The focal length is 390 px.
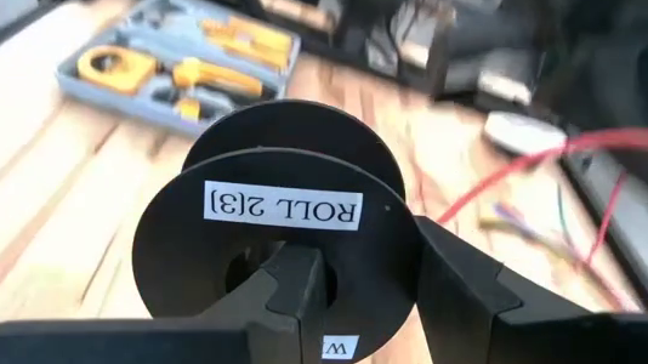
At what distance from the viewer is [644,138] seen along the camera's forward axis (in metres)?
0.175

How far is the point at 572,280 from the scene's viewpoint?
42.8 centimetres

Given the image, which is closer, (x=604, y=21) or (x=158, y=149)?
(x=604, y=21)

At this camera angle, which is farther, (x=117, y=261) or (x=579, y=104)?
(x=117, y=261)

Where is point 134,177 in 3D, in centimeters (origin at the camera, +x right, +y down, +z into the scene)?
(-16.0, -0.4, 33.5)

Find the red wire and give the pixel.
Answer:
(498, 176)

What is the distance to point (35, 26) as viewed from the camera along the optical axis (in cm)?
42.6

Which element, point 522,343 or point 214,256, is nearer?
point 522,343

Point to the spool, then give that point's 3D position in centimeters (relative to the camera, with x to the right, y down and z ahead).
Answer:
[277,235], at (-1.0, 1.2, 9.0)

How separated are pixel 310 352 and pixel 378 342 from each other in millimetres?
37

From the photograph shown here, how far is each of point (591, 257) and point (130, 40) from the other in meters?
0.592

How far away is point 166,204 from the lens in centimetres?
8.7

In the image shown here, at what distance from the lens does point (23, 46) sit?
0.397 m

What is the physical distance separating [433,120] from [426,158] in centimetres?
10.0

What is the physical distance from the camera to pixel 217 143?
0.352 ft

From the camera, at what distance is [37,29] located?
0.422m

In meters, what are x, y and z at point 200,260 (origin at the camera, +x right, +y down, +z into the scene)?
(-0.028, 0.018, 0.092)

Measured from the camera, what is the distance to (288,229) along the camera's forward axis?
0.089 meters

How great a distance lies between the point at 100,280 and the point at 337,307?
23.3cm
